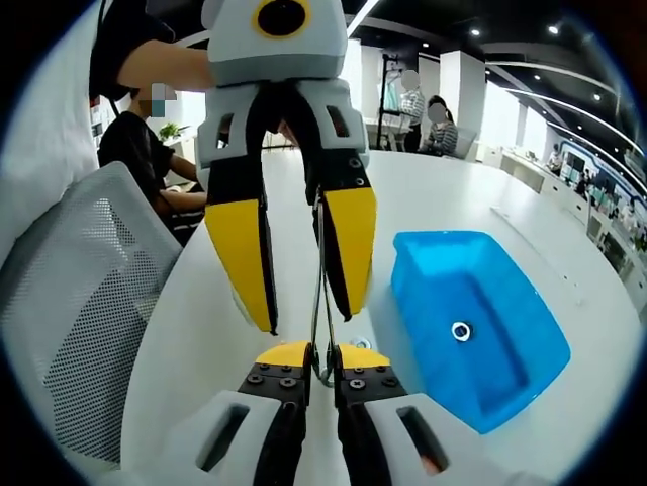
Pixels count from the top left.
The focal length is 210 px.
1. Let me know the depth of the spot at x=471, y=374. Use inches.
4.6in from the camera.
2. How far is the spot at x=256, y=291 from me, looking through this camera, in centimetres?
Estimated at 6.8cm.
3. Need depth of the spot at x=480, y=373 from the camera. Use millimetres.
I'd estimate 114mm.
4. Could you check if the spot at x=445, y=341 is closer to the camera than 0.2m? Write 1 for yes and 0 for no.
1
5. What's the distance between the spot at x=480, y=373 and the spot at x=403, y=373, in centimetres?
It's about 6.9cm.
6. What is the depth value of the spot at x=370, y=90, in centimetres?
About 320.0cm.
